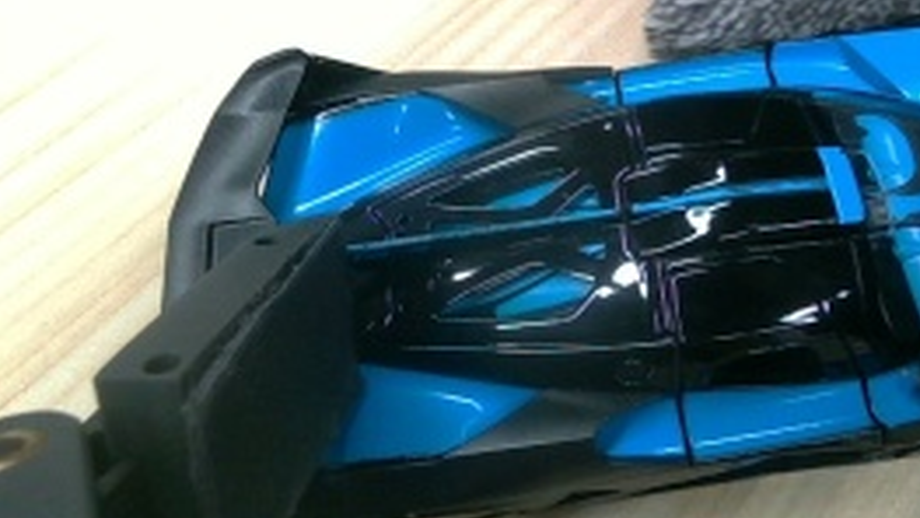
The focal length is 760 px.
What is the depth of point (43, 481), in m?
0.056
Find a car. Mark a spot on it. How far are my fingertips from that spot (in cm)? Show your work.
Where the fingertips would meet: pixel (631, 260), depth ≈ 11.4 cm
Car: pixel (641, 236), depth ≈ 9.2 cm
Ahead = object depth − fingertip depth = 9.2 − 11.4 = -2.2 cm
Right of the fingertips ≈ -0.1 cm
Down from the fingertips ≈ -0.4 cm
Total distance = √(ahead² + right² + down²) = √((-2.2)² + (-0.1)² + (-0.4)²) = 2.2 cm
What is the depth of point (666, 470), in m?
0.087
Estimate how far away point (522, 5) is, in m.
0.160
